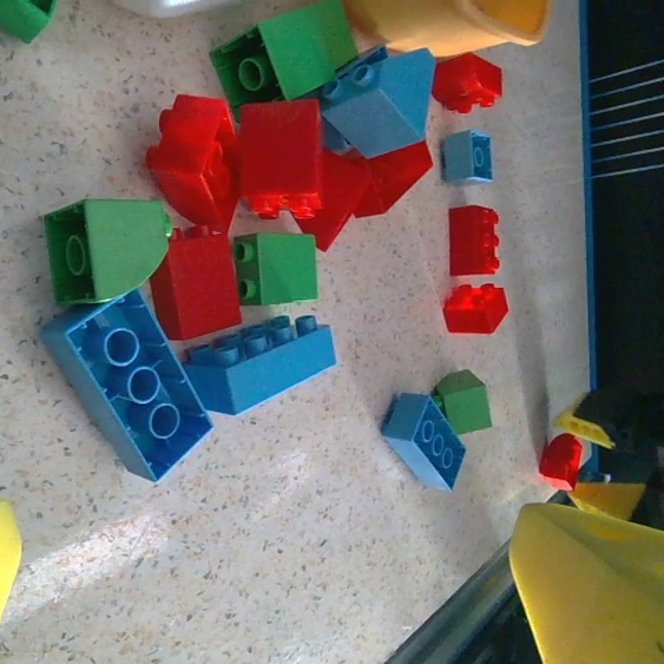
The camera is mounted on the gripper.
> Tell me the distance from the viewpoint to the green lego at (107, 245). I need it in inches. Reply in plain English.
The green lego at (107, 245) appears at a camera distance of 6.6 in.
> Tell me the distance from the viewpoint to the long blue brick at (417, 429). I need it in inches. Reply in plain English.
The long blue brick at (417, 429) appears at a camera distance of 12.2 in.
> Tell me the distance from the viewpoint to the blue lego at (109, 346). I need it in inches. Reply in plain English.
The blue lego at (109, 346) appears at a camera distance of 7.4 in.
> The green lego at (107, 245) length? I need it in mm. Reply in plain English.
In the real world, the longest dimension of the green lego at (107, 245) is about 41 mm.
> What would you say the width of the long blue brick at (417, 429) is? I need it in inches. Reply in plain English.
The span of the long blue brick at (417, 429) from edge to edge is 1.4 in.
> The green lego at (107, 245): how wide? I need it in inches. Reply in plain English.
To fit around the green lego at (107, 245), the fingers should spread 1.2 in.
